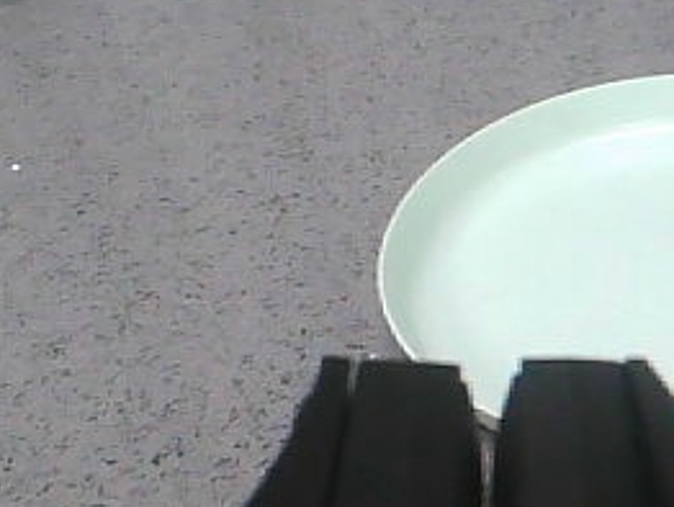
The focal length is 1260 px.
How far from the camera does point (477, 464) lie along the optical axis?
0.102m

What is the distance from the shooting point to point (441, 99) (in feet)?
1.698

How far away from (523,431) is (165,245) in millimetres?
381

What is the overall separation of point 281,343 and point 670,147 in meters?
0.155

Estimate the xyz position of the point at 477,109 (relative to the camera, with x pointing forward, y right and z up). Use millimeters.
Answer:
(505, 56, 58)

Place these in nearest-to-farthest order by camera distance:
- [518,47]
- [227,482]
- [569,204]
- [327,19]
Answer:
1. [227,482]
2. [569,204]
3. [518,47]
4. [327,19]

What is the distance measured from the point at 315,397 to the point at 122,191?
418mm

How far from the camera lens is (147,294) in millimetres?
455

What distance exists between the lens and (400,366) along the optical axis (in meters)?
0.110

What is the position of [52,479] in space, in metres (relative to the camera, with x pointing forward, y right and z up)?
(0.392, -0.082, -0.066)

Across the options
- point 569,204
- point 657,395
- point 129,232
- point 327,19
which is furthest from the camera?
point 327,19

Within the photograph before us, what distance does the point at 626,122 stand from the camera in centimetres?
45.5

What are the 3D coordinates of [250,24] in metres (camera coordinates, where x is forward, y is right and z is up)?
(0.614, -0.042, 0.111)

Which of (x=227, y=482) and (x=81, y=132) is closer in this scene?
(x=227, y=482)

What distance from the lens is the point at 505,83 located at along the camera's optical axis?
518mm

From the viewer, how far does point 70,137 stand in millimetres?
561

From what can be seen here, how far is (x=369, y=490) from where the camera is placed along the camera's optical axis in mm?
95

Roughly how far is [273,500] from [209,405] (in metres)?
0.313

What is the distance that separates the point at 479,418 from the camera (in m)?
0.348

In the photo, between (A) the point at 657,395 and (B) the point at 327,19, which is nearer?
(A) the point at 657,395

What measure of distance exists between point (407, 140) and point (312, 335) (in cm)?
11.4

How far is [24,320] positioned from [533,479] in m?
0.383

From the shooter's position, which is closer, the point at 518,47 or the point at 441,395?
the point at 441,395
